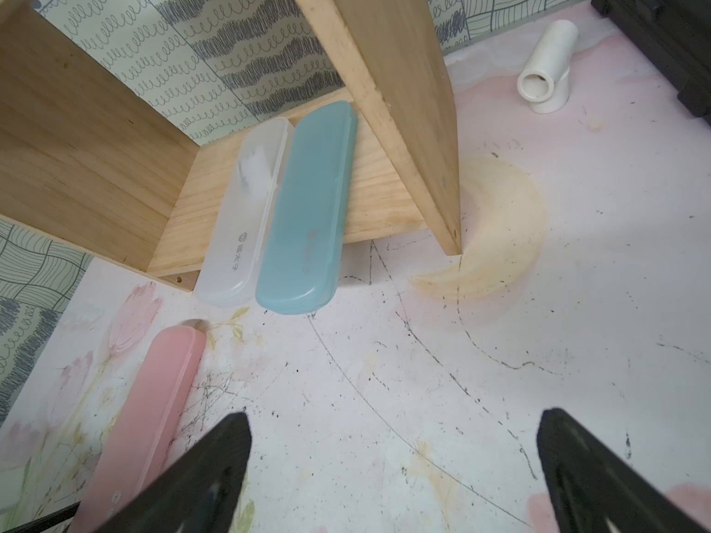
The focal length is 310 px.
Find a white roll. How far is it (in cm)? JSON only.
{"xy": [547, 65], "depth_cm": 27.5}
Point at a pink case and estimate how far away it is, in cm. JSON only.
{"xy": [135, 451], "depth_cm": 33.1}
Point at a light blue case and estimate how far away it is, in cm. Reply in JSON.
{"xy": [304, 248], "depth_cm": 26.5}
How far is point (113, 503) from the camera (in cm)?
31.0
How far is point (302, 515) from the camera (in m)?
0.250
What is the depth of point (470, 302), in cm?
26.8
